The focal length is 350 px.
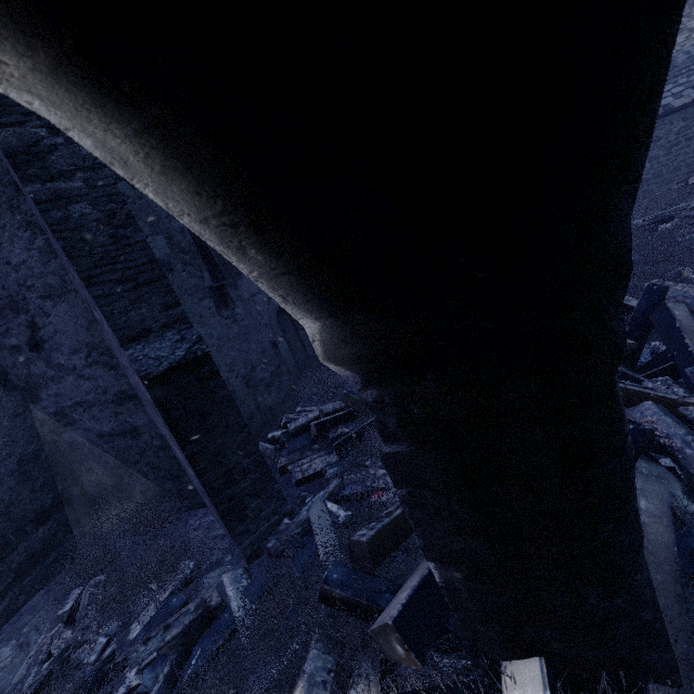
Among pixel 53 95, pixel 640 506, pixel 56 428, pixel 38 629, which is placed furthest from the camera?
pixel 56 428

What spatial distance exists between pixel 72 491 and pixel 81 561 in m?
1.39

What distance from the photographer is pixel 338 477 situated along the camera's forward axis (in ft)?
13.9

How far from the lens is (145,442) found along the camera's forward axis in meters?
4.65

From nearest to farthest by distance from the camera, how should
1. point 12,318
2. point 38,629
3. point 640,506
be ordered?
point 640,506, point 38,629, point 12,318

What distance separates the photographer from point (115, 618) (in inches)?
125

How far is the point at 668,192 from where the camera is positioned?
11.1 m

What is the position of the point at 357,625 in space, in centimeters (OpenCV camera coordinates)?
(6, 175, 218)

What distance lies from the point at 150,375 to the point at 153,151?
2.75 meters

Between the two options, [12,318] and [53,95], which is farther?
[12,318]

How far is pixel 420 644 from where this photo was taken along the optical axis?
1.71 m

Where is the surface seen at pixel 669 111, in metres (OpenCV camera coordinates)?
(10.97, -8.02, 11.80)

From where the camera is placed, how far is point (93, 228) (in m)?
2.96

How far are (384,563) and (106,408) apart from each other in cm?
405

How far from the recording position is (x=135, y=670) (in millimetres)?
2643

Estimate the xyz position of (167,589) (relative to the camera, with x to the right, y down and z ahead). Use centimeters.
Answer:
(-163, 221, 316)

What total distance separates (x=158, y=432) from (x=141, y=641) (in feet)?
7.48

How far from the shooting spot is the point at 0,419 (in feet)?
14.9

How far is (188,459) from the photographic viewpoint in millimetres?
3139

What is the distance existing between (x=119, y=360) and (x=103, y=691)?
278 cm

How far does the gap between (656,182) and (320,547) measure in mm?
16878

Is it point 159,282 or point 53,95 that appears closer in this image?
point 53,95

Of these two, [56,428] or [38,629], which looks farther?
[56,428]
